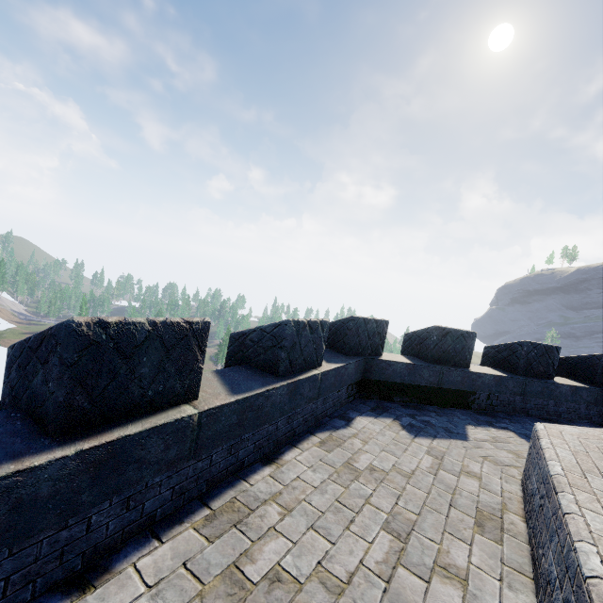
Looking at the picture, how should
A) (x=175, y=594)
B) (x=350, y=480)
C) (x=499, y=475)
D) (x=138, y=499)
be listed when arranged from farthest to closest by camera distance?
(x=499, y=475), (x=350, y=480), (x=138, y=499), (x=175, y=594)

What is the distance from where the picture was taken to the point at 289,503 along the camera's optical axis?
3.52 metres

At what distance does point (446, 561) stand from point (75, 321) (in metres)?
4.15

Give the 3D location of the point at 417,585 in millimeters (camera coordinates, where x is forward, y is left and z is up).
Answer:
(2771, -1070, -2611)

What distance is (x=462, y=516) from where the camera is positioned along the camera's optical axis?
12.5 ft

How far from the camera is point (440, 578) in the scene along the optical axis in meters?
2.90

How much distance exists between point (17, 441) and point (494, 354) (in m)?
11.2

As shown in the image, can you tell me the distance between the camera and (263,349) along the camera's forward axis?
4840mm

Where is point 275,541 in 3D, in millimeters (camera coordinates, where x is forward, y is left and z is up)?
(2971, 255, -2363)

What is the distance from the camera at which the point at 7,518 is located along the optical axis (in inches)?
74.8

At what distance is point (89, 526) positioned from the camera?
7.74ft

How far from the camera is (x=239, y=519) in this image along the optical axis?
3164 mm

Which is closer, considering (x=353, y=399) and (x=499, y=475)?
(x=499, y=475)

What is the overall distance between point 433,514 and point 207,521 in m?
2.71

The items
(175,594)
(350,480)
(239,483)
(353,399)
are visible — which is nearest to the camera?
(175,594)

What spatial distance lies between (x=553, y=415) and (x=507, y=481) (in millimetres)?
5684

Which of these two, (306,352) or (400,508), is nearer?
(400,508)

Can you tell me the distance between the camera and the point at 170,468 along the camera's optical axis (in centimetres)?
292

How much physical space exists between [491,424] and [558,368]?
17.7 ft

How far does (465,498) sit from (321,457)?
2047 millimetres

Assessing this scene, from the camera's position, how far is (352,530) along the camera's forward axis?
129 inches

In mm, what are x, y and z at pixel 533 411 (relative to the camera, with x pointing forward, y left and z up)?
(8641, -6656, -3146)

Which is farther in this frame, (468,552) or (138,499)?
(468,552)
